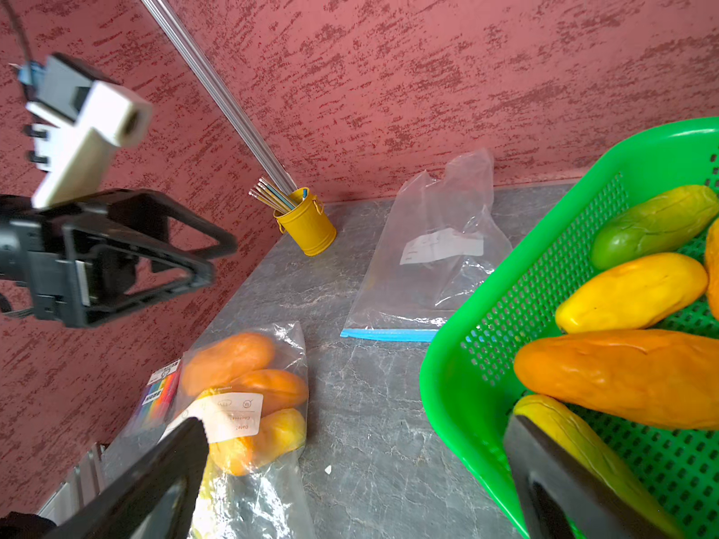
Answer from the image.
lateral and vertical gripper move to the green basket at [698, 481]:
237 mm to the right, 132 mm down
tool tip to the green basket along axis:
64 mm
